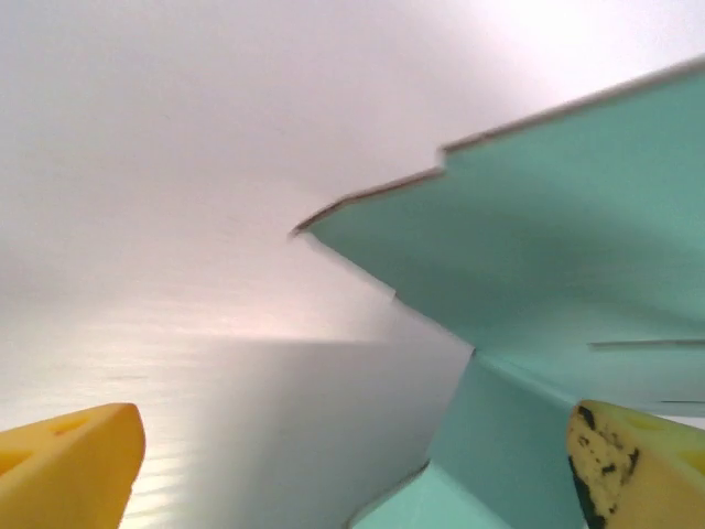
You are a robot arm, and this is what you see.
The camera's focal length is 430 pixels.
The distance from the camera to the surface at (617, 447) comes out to 7.7 cm.
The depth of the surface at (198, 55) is 13.5 cm.
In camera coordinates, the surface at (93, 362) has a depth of 12.5 cm.
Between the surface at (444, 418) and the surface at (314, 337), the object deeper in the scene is the surface at (444, 418).
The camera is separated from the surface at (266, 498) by 15.8 cm.
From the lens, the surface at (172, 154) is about 13.3 cm away.
